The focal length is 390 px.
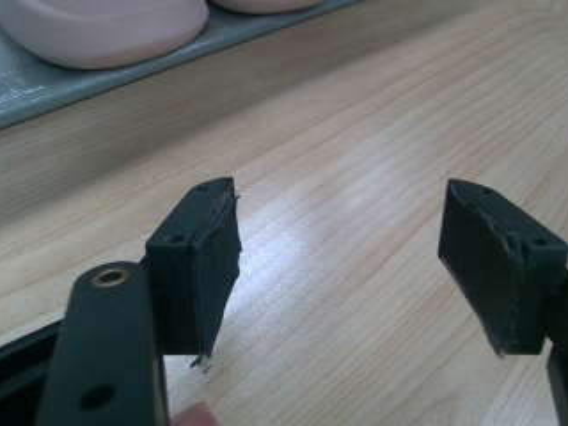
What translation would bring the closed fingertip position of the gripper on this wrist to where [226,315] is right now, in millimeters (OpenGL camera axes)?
(-35, -43, -39)

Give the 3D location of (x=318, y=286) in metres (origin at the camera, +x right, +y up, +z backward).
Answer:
(0.014, -0.030, -0.156)

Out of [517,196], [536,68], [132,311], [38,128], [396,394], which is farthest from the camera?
[536,68]

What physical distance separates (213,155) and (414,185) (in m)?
0.099

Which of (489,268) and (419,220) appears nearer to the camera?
(489,268)

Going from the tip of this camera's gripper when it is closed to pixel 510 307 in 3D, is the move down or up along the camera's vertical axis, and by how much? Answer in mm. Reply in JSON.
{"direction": "down", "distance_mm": 24}

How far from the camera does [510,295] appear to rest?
7.3cm

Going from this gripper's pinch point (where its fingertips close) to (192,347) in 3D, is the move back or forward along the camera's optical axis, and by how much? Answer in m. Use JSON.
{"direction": "back", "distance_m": 0.024}

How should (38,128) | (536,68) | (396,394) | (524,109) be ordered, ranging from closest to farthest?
(396,394)
(38,128)
(524,109)
(536,68)

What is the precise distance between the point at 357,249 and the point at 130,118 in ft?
0.396

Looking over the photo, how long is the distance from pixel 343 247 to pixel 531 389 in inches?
3.74

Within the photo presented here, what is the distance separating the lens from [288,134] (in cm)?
19.5

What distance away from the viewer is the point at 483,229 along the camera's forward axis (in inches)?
3.24

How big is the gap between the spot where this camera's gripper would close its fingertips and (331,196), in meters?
0.073

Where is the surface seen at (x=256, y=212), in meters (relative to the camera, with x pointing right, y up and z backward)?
(-0.012, 0.000, -0.170)

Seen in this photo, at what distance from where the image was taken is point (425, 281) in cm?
16.4

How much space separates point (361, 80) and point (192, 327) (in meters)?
0.186

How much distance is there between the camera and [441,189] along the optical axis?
19.2cm

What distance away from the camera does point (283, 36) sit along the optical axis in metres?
0.233

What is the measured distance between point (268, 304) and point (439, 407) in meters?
0.075

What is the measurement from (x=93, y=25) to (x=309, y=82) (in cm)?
10.6

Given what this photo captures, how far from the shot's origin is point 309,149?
0.629ft

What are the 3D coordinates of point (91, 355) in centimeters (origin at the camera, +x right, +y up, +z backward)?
(-2.8, -2.1, -5.9)

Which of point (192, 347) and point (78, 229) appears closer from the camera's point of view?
point (192, 347)

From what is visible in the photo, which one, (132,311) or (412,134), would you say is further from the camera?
(412,134)

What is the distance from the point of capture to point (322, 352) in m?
0.144

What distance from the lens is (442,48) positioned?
0.255m
